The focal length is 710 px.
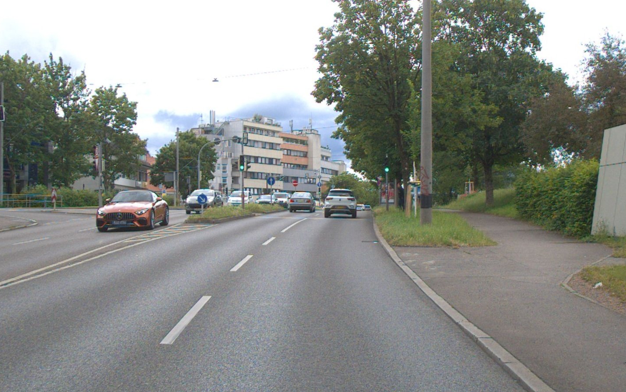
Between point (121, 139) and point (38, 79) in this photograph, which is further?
point (121, 139)

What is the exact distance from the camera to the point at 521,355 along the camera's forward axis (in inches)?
256

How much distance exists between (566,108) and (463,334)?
84.3 feet

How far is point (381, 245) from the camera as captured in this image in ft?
64.2

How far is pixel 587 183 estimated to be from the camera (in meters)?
22.0

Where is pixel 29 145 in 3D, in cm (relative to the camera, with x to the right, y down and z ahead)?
(-2601, -442, 6440)

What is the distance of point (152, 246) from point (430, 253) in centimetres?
677

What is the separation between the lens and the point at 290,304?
30.5ft

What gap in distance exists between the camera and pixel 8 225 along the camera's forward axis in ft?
91.7

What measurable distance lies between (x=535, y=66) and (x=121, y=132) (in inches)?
1995

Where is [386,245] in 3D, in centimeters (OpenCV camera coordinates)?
(194, 125, 1870)

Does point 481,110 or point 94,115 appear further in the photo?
point 94,115

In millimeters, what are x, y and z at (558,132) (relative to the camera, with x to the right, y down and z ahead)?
(9851, -2423, 28340)

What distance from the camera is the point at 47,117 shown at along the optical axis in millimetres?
66768

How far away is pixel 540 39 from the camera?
136ft

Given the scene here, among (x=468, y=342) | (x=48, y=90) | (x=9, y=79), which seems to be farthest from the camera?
(x=48, y=90)

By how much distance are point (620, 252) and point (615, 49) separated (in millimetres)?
15614

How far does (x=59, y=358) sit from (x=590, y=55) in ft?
84.5

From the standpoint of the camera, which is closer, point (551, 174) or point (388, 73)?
point (551, 174)

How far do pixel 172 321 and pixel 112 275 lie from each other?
424 centimetres

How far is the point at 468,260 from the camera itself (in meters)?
14.7

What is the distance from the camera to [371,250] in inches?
710

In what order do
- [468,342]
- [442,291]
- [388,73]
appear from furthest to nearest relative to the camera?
[388,73]
[442,291]
[468,342]
